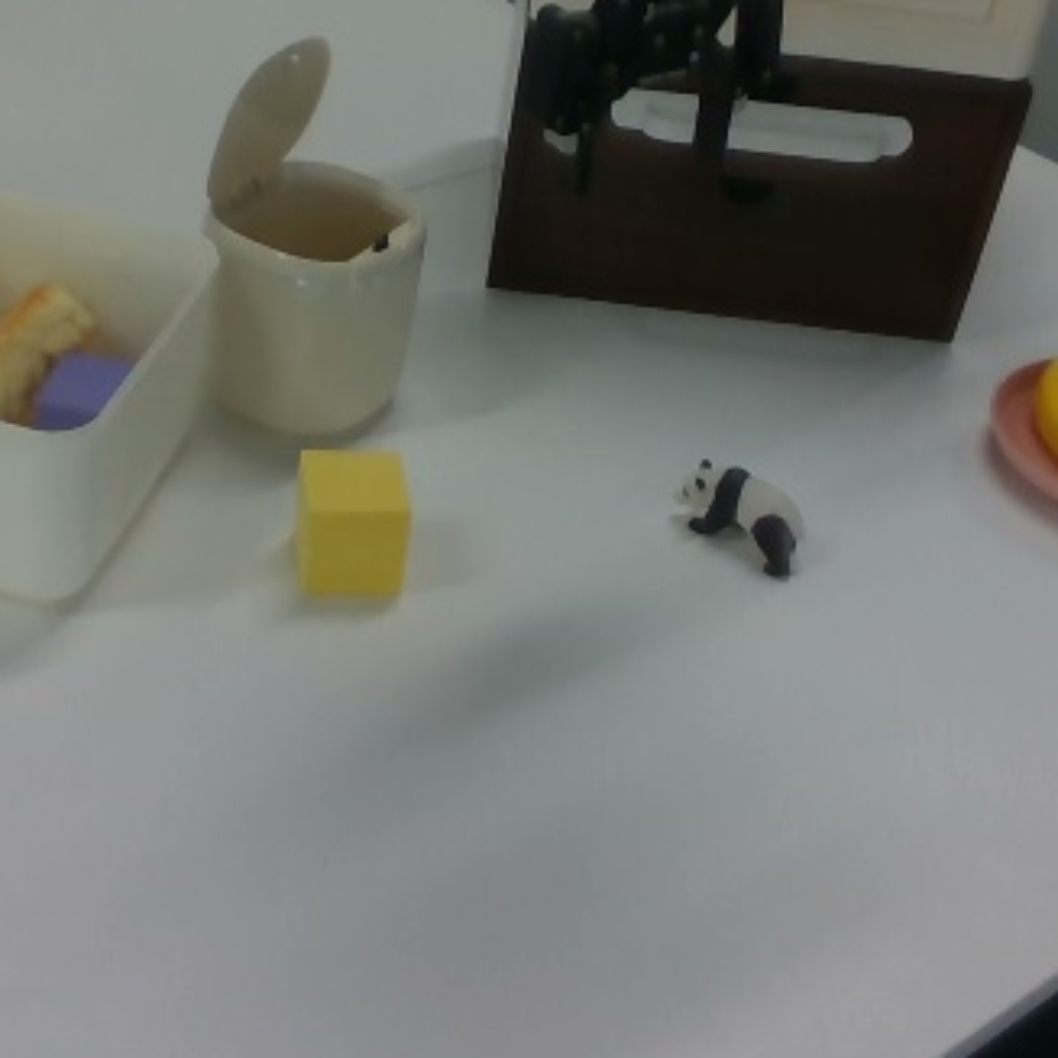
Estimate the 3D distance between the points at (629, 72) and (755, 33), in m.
0.088
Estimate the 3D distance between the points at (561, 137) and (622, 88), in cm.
4.2
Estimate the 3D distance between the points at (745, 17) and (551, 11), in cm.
12.0
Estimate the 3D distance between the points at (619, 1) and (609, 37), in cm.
1.9
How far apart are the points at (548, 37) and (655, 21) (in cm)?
5.8
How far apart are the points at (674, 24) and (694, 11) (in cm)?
1.3
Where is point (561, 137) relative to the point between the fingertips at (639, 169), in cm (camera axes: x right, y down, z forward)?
-4.7, -1.3, -4.2
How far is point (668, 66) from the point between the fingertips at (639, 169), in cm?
6.7
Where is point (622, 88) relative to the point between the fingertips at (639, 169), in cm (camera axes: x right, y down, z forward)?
-1.7, -3.6, -5.9
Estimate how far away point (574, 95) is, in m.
1.043
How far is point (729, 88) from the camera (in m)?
1.066
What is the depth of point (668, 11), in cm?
101.8
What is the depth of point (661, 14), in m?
1.018
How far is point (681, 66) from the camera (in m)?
1.042
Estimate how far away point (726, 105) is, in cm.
107.3
